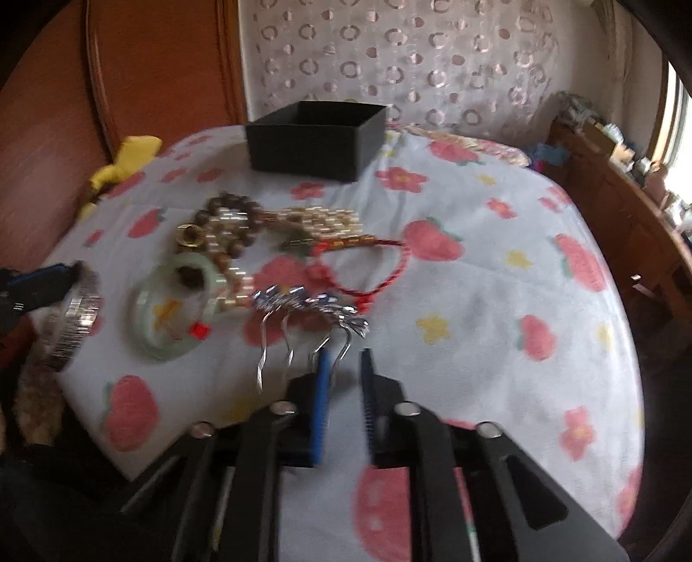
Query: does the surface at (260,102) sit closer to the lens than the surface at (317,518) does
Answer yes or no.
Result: no
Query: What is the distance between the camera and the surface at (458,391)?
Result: Around 4.7 inches.
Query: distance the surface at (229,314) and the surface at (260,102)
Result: Around 94.3 inches, point to point.
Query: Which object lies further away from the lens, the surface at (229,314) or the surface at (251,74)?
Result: The surface at (251,74).
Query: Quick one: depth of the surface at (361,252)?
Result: 7.2 inches or so.
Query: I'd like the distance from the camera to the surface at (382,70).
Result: 55.9 inches or so.
